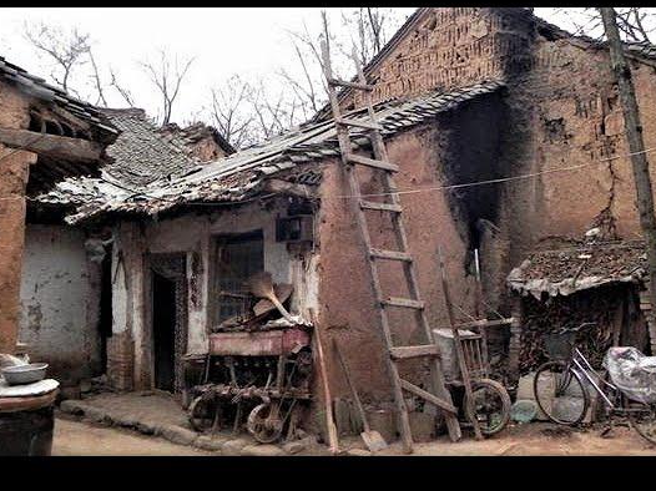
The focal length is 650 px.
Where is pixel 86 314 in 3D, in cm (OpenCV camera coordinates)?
(-432, 124, 1180)

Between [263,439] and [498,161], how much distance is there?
6.30m

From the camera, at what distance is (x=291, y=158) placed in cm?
788

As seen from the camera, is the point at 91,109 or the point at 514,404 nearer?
the point at 91,109

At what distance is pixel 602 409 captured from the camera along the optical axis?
806 centimetres

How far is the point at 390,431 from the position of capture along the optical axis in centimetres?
789

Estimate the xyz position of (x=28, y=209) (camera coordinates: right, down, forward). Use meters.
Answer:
(-5.11, -0.61, 11.24)

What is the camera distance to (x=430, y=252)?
31.6 ft

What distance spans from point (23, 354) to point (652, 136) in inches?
351

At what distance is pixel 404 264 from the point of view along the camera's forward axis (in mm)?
8454

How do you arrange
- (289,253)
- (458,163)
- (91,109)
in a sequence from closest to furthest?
(91,109)
(289,253)
(458,163)

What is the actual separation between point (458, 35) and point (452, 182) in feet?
10.5

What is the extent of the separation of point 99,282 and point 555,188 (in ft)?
26.9

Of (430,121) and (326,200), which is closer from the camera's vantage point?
(326,200)

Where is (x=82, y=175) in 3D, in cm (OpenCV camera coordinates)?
(-288, -83, 771)

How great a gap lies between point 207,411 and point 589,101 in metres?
7.52

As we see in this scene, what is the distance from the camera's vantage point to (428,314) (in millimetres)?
9533

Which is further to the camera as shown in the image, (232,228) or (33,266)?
(33,266)

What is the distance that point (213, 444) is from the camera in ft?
25.4

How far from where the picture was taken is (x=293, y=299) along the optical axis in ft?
27.1

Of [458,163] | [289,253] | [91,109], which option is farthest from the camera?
[458,163]

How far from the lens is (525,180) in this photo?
1093 cm

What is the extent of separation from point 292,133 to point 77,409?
19.4 ft
